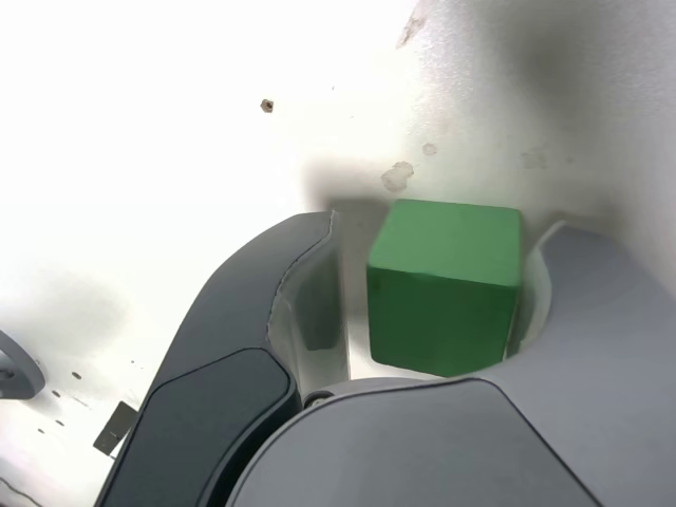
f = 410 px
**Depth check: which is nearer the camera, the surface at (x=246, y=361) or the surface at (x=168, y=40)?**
the surface at (x=246, y=361)

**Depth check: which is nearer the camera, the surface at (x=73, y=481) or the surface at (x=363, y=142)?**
the surface at (x=363, y=142)

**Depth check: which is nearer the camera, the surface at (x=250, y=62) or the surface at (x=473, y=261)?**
the surface at (x=473, y=261)

